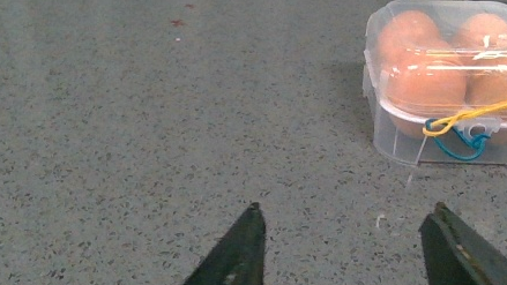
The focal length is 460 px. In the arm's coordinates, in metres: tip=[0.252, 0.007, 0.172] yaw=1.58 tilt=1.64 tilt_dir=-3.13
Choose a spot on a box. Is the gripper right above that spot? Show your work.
Box: pixel (468, 64)
Spot straight below the gripper: below the picture
Offset right in the picture ≈ 0.080 m
Offset up in the picture ≈ 0.147 m
Picture right, in the arm's axes = (cos(yaw), sin(yaw)) = (cos(1.58), sin(1.58)) = (-0.009, 1.000)
Picture up, in the arm's axes = (-sin(yaw), cos(yaw)) = (-1.000, -0.009)
Move = offset right × picture right + offset up × picture up = 0.080 × (-0.009, 1.000) + 0.147 × (-1.000, -0.009) = (-0.148, 0.079) m
Goal = tip + move = (0.252, 0.007) + (-0.148, 0.079) = (0.104, 0.086) m
Length of the move = √((-0.148)² + 0.079²) = 0.168 m
Lined up (within 0.02 m)? 0.168 ≥ 0.02, so no
